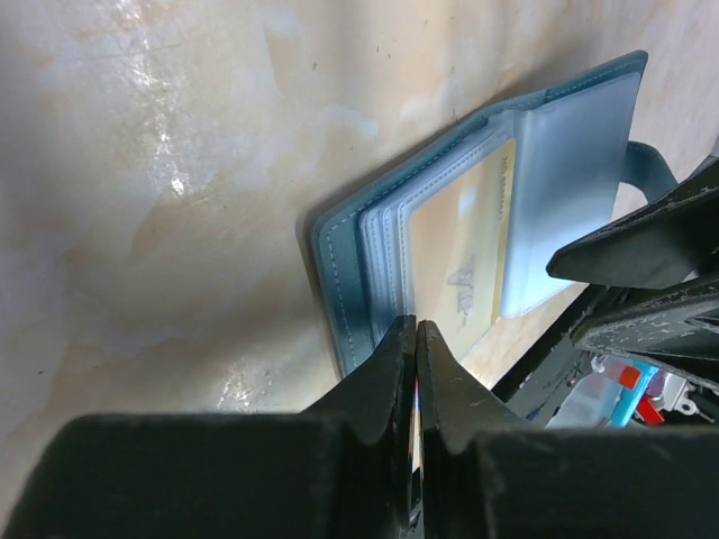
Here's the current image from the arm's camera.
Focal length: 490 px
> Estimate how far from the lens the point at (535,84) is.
6.7 in.
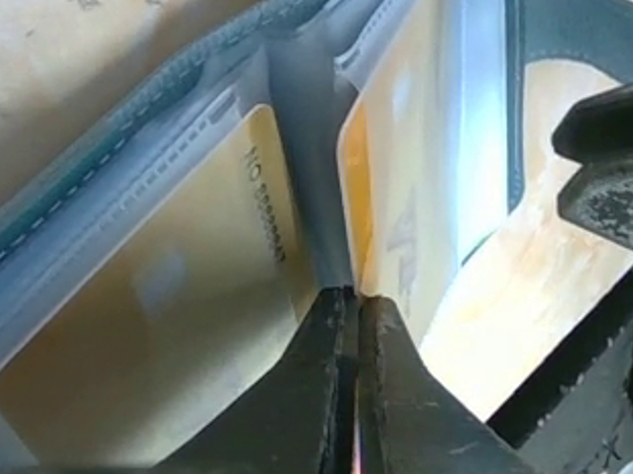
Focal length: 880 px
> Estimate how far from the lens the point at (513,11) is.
7.1 in.
